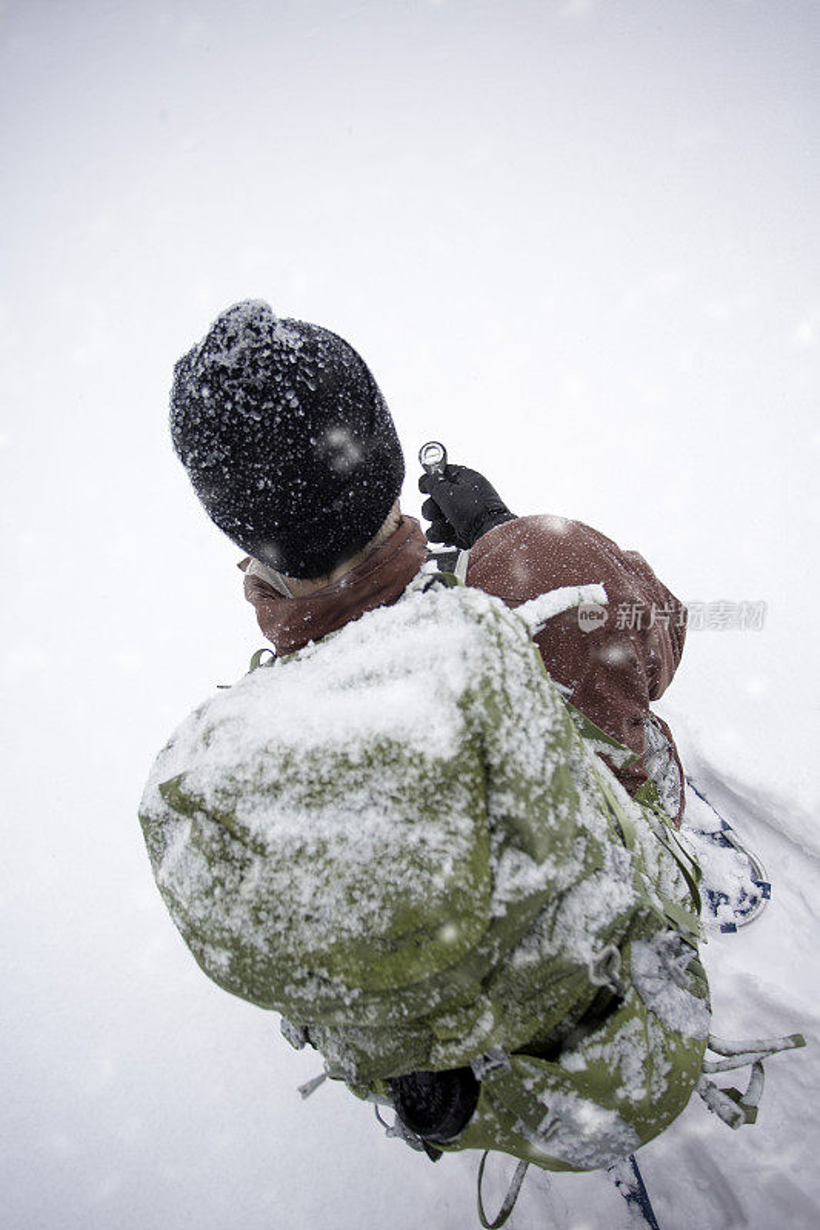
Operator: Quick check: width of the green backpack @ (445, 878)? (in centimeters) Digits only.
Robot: 40.8
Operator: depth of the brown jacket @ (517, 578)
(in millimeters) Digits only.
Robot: 674
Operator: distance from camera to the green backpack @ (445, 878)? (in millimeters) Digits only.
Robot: 415
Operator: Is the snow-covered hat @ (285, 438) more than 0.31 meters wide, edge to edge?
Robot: No
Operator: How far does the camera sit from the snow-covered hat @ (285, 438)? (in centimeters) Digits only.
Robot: 49.8
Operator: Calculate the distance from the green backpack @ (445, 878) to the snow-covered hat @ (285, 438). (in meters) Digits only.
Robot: 0.363
